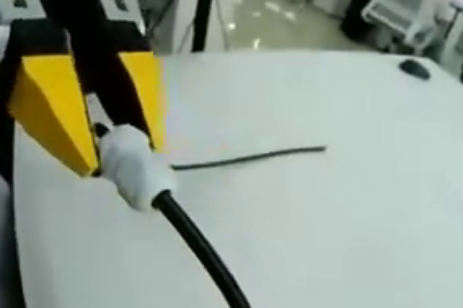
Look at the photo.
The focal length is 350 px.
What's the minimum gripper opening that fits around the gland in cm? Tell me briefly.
The gland: about 1.8 cm.
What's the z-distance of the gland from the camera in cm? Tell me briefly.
Somewhere near 11.1 cm.
